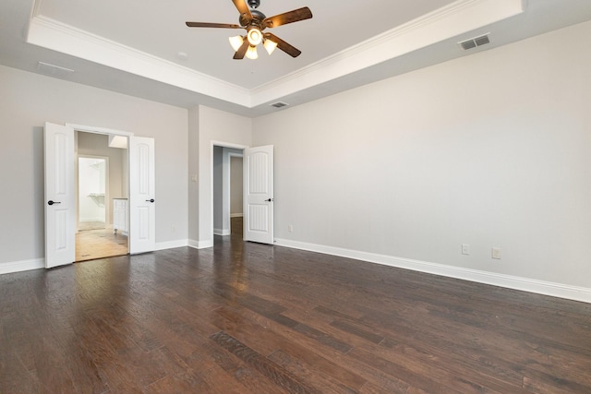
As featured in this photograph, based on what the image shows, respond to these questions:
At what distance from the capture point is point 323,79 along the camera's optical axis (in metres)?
4.31

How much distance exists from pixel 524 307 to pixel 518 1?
120 inches

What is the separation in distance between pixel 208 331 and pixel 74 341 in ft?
3.18

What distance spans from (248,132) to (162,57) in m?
2.49

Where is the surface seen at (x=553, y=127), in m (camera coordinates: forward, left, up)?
(2.95, -2.86, 0.77)

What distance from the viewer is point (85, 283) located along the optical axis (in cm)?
327

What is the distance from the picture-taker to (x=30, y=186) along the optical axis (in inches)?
154

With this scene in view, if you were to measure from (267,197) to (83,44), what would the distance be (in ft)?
12.4

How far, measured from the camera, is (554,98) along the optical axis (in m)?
2.95

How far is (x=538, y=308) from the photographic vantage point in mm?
2609

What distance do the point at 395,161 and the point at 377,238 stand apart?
125 cm

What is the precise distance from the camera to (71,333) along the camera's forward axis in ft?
6.95

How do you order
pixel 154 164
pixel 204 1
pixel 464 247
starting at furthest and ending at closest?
pixel 154 164, pixel 464 247, pixel 204 1

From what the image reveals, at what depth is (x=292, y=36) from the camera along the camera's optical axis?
3551 mm

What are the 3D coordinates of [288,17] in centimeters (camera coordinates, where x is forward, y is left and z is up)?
(250, 7, 169)

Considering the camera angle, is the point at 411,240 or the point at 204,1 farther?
the point at 411,240

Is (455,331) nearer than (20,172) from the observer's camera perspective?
Yes

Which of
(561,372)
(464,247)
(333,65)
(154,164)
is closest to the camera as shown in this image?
(561,372)

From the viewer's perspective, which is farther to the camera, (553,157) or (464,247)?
(464,247)

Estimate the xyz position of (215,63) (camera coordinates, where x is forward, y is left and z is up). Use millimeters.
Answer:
(4289, 1290, 2163)

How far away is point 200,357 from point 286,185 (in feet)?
13.5

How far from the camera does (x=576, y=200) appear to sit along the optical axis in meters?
2.84

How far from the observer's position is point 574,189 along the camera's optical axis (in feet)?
9.34
